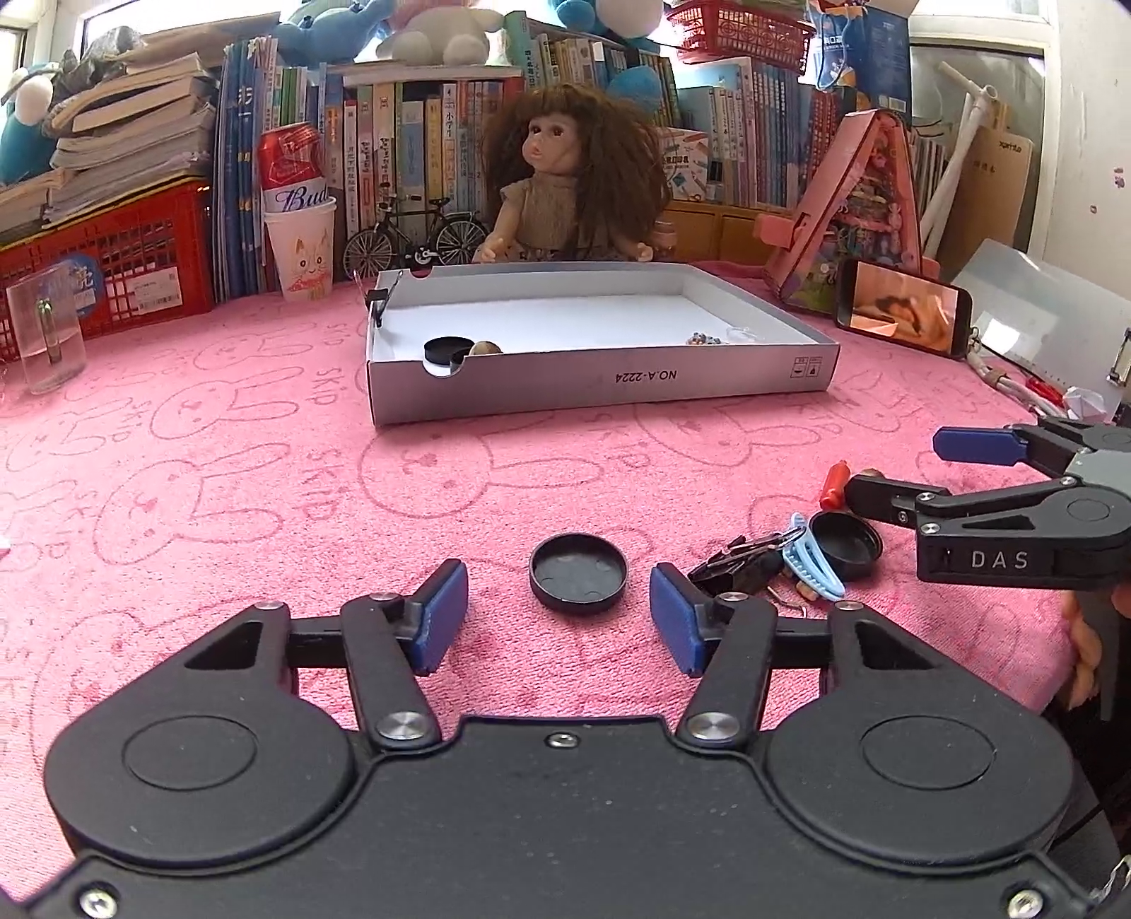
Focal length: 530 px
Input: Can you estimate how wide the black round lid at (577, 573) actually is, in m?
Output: 0.034
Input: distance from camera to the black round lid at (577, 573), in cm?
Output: 17.9
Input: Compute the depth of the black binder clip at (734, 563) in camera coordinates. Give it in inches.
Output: 6.8
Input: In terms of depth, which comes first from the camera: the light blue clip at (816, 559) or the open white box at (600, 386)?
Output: light blue clip
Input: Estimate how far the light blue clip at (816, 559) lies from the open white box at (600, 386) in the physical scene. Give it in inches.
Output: 5.9
